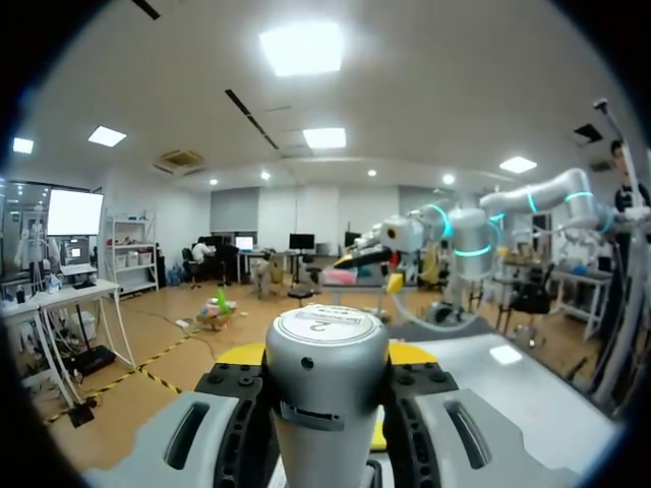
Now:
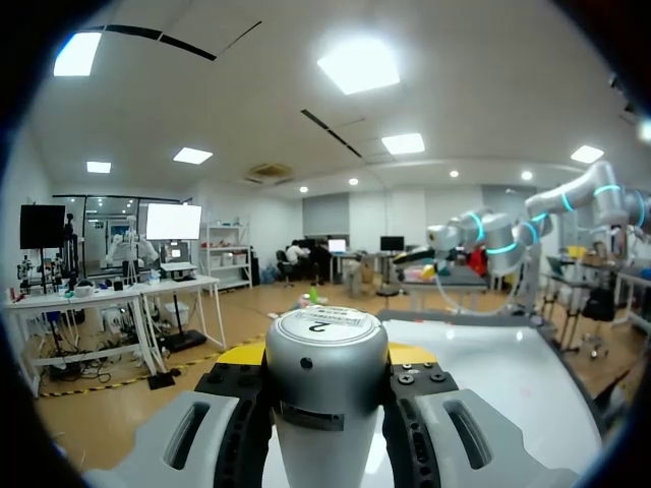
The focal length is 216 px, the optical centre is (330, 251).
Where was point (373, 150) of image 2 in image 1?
[292, 143]
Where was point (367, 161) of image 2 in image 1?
[283, 154]
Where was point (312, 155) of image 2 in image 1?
[227, 143]
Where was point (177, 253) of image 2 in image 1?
[77, 253]
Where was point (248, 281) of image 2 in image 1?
[154, 283]
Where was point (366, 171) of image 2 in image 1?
[280, 165]
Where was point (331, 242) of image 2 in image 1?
[238, 239]
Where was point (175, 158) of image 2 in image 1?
[90, 138]
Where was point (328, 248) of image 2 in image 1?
[235, 246]
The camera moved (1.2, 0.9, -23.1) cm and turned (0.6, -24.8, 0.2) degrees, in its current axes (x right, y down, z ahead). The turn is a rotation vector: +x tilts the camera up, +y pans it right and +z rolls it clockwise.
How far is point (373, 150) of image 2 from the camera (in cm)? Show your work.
Match in image 1: (292, 143)
Lens distortion: too large to triangulate
Estimated depth ≈ 335.9 cm
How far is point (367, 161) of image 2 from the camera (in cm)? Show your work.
Match in image 1: (283, 154)
Lens distortion: too large to triangulate
Estimated depth ≈ 381.0 cm
